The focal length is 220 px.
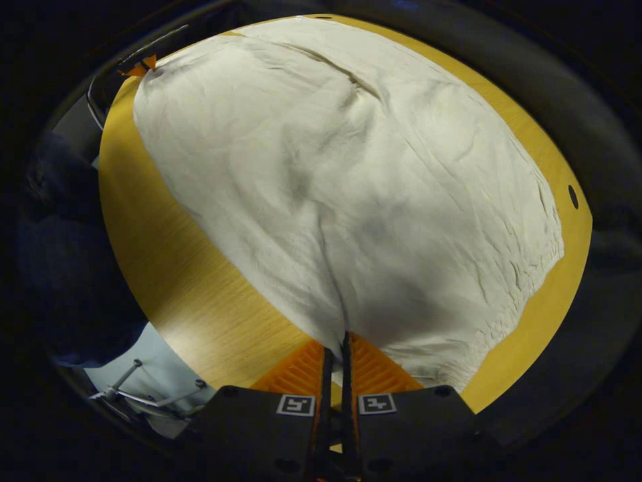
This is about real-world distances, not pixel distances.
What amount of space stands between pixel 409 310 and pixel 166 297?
190mm

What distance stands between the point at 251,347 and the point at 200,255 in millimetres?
84

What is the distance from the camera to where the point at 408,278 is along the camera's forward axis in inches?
5.55

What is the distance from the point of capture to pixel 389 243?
0.146m

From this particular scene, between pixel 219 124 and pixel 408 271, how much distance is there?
219 mm

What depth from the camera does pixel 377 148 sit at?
0.509 feet

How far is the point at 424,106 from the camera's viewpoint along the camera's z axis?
0.520 feet

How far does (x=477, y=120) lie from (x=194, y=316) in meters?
0.358

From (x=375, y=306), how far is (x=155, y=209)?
198mm

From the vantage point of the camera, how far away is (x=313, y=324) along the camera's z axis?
139mm

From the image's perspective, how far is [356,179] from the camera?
5.96 inches

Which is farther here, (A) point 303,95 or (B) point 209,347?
(A) point 303,95

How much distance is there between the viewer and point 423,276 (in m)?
0.140

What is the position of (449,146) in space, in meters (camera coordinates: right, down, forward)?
(0.117, -0.101, 0.155)

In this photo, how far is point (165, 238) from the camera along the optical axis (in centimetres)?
14.0

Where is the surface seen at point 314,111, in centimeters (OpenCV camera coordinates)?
(-0.8, -13.0, 15.8)

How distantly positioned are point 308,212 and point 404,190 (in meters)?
0.074

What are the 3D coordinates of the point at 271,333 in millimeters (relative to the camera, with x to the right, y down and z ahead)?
(-36, 75, 138)

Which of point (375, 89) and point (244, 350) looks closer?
point (244, 350)

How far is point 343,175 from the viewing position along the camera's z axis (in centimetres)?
15.2
